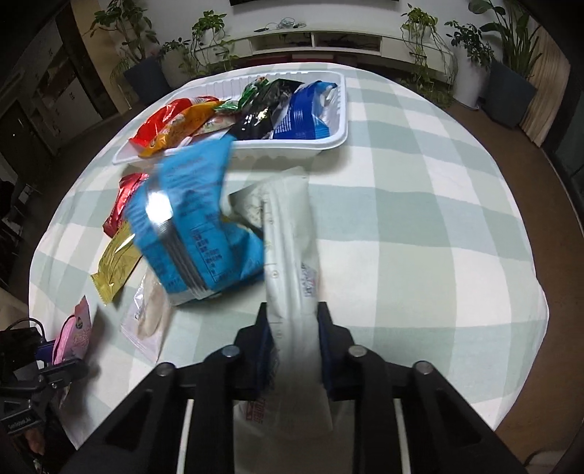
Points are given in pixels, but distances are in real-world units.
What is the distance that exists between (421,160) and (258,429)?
241 millimetres

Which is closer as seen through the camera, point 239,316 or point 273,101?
point 239,316

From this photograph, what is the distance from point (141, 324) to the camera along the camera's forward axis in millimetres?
133

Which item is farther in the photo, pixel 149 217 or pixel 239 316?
pixel 239 316

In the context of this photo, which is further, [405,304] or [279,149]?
[279,149]

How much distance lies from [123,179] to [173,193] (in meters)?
0.156

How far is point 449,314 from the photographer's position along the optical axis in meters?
0.110

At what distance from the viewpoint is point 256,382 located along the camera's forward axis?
0.065 meters

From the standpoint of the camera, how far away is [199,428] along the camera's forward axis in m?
0.041

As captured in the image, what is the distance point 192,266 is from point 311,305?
0.061 meters

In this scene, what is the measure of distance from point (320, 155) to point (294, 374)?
17.3 centimetres

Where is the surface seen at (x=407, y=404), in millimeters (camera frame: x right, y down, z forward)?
(39, 52, 57)

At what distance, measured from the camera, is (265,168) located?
0.184m

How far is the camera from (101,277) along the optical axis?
13.7 centimetres

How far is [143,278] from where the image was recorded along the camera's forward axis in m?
0.150

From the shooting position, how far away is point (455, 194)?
0.153 m

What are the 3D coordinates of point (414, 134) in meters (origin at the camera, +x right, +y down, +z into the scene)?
(0.135, -0.132, 0.195)

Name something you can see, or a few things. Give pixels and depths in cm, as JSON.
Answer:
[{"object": "long white packet", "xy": [288, 237], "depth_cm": 10.9}, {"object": "checked tablecloth", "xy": [420, 219], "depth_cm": 14.4}, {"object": "light blue bag", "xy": [193, 219], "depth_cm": 9.9}, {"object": "tray", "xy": [292, 150], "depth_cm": 16.3}]
